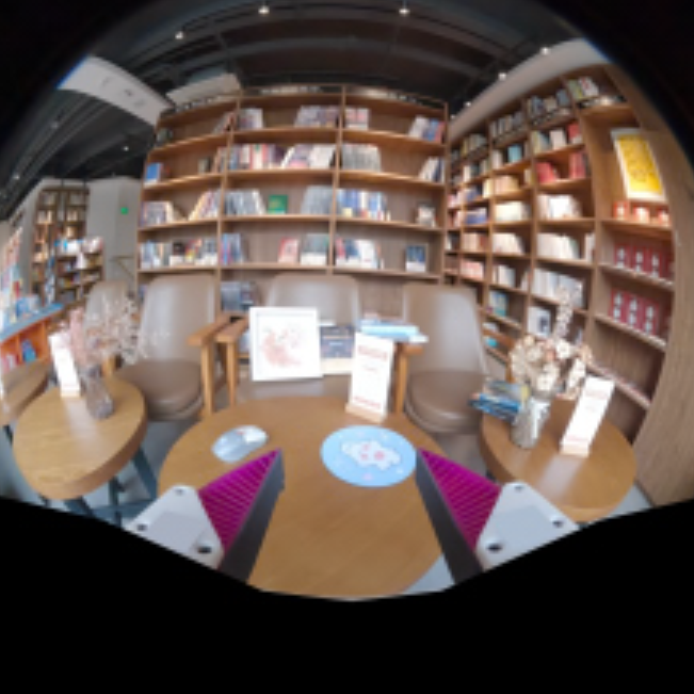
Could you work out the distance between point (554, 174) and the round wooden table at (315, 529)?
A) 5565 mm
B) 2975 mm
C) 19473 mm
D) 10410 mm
B
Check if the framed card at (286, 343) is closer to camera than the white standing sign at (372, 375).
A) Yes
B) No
B
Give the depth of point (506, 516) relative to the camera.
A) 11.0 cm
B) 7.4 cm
B
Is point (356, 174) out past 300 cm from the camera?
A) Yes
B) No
B
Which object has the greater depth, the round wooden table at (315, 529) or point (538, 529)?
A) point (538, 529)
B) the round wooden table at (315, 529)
B
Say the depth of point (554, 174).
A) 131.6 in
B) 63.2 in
B
